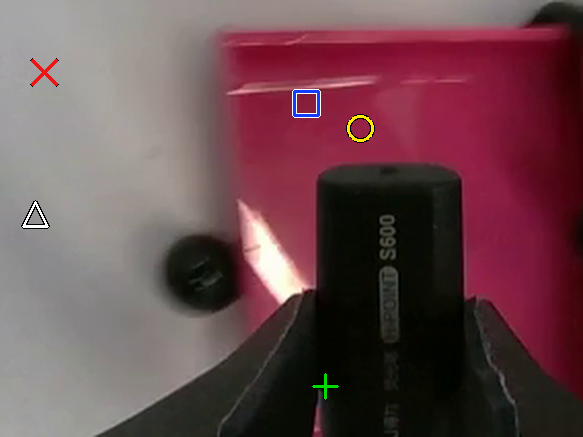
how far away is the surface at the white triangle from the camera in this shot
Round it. 0.31m
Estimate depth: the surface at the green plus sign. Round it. 0.14m
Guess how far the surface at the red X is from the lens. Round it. 0.31m
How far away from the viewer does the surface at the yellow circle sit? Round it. 0.34m
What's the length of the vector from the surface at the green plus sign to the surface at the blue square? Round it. 0.21m
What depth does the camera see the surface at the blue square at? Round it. 0.33m
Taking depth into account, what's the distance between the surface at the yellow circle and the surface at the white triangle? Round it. 0.13m
